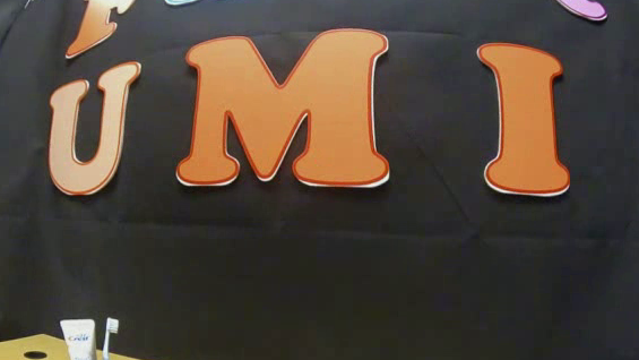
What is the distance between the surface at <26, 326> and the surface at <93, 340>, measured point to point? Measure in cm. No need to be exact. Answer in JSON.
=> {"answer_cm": 60}
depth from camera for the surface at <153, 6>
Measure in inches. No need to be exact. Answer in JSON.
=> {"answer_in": 26}
